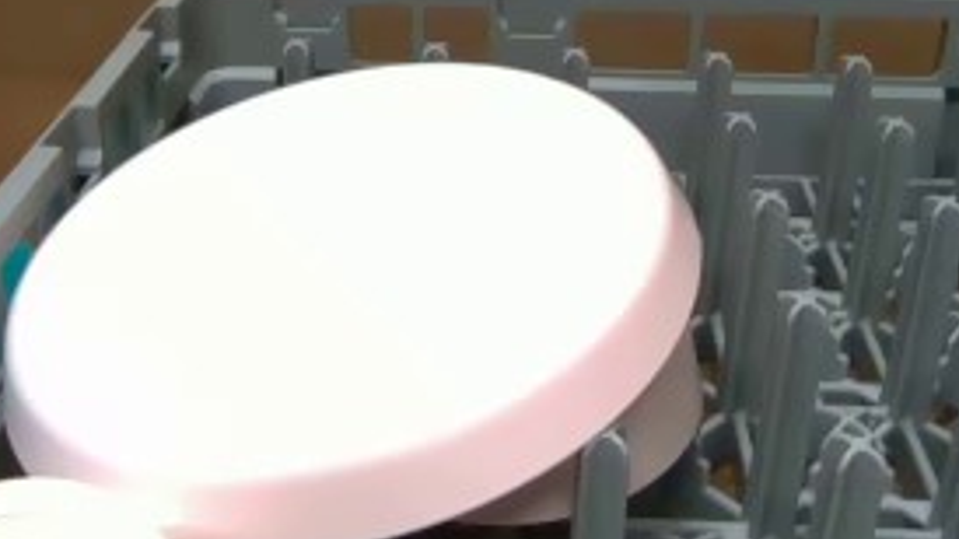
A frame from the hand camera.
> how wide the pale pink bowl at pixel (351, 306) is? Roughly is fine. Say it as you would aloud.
One hundred sixty-nine millimetres
